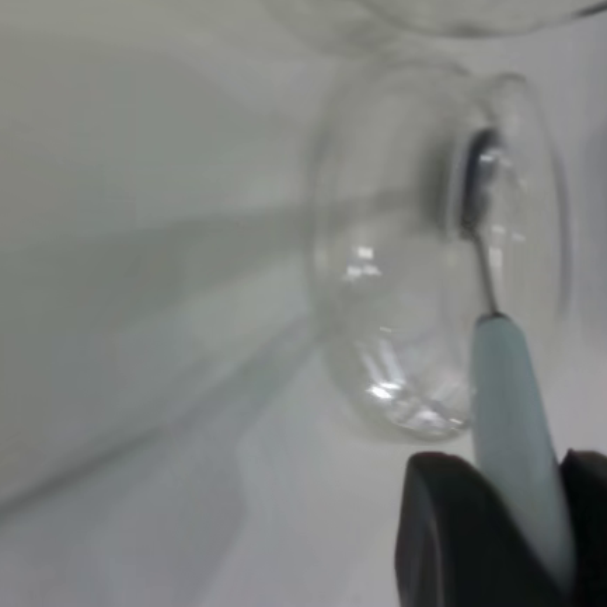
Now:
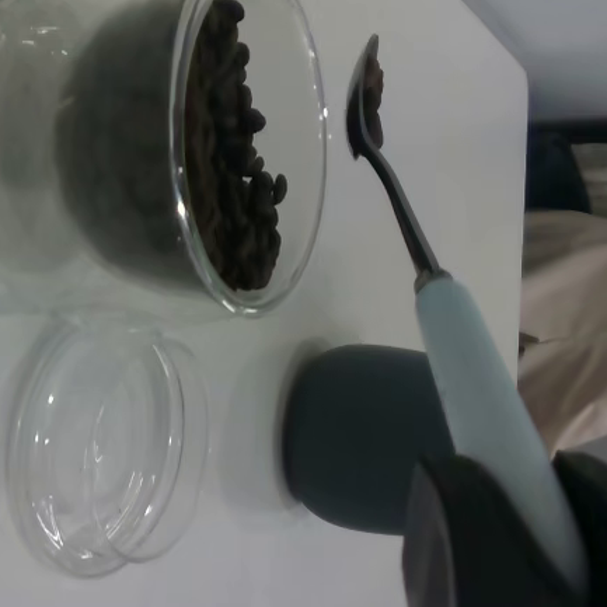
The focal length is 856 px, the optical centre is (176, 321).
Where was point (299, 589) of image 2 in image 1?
out of view
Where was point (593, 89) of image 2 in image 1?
out of view
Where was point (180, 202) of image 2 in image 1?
out of view
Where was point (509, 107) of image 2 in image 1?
out of view
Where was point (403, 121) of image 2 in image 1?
out of view
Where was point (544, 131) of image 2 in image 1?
out of view
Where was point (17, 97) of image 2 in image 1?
out of view
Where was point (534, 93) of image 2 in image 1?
out of view
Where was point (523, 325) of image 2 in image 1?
out of view
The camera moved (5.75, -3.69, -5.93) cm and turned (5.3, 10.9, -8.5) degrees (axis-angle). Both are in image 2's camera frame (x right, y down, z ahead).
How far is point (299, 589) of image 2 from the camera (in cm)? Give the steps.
Match in image 1: out of view, so can't triangulate
Estimated depth ≈ 46.0 cm
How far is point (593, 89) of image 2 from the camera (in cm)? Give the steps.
Match in image 1: out of view, so can't triangulate
Estimated depth ≈ 100.5 cm
